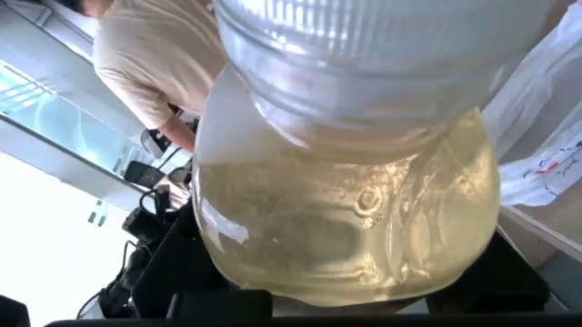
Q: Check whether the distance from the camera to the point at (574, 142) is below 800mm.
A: Yes.
